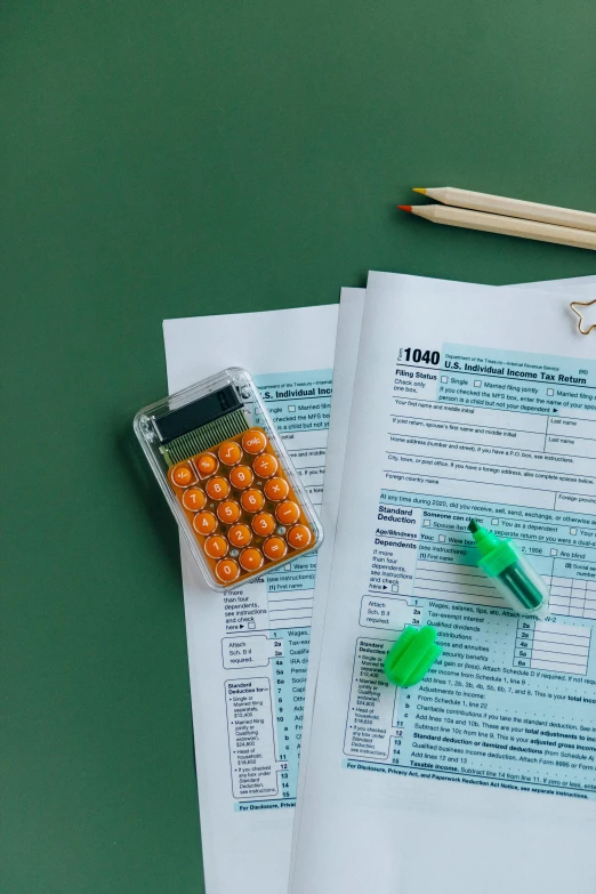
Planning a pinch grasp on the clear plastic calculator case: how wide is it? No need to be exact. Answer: 0.05 m
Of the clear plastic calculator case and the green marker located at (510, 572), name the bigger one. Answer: the clear plastic calculator case
